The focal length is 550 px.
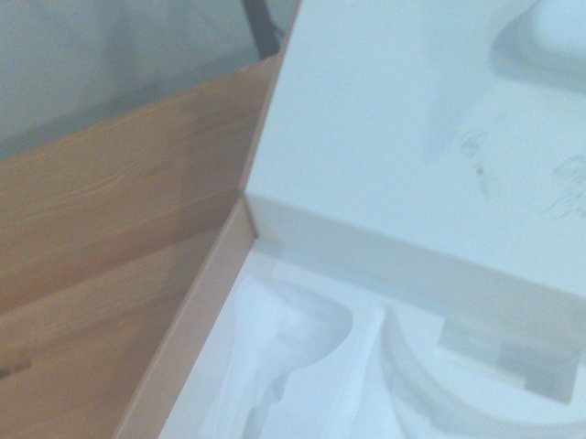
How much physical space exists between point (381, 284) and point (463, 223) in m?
0.101

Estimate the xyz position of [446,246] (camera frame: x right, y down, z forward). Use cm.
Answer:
(10.5, 1.4, 37.4)

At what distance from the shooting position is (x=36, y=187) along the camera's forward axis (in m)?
0.567

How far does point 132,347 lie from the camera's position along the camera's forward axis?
48.3 cm

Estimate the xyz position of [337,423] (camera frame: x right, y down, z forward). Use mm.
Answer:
(34, 144, 406)

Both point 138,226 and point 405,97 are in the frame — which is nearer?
point 405,97

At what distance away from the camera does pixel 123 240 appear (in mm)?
528

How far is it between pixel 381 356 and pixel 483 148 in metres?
0.174

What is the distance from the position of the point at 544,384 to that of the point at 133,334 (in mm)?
336

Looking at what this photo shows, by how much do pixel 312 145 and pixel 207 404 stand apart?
20.8 cm

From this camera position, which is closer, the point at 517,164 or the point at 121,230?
the point at 517,164

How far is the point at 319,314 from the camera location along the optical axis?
0.450 meters

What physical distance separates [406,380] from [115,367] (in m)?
0.244

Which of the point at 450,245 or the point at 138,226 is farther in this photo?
the point at 138,226

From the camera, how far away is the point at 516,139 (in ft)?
1.203

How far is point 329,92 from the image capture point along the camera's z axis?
40.4 centimetres

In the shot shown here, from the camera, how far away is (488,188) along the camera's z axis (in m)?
0.370

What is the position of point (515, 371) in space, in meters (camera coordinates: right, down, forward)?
(0.172, 0.111, 0.426)

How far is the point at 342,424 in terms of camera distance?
0.406 metres

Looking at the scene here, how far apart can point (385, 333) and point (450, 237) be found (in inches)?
4.06

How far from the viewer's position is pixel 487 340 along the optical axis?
0.437m
